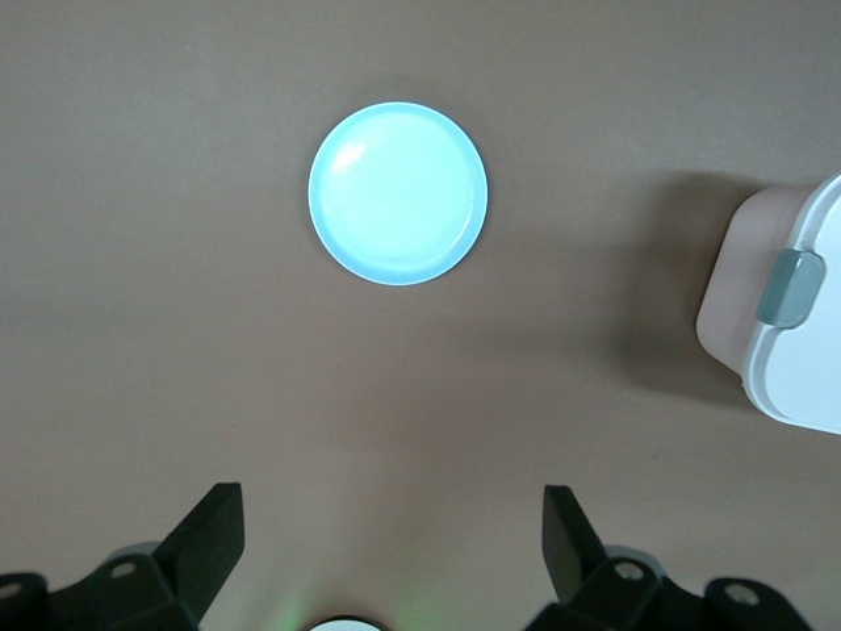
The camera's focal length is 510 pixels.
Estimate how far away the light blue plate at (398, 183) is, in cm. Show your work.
Physical span: about 18.5 cm
Edges: (398, 103), (398, 284)
Span in pixels = 284 - 103 = 181 px
Distance from the camera = focal length * physical span / span in pixels = 510 * 18.5 / 181 = 52.1 cm
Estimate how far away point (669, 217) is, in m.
0.563
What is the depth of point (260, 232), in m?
0.552
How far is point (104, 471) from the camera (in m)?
0.620
